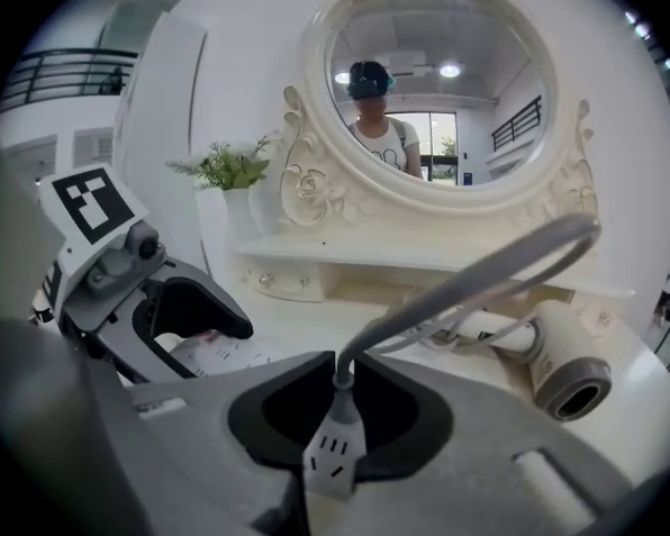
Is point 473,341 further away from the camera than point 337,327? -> Nope
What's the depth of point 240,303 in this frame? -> 0.271m
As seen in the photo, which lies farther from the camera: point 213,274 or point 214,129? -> Point 213,274
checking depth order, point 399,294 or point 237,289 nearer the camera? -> Point 399,294
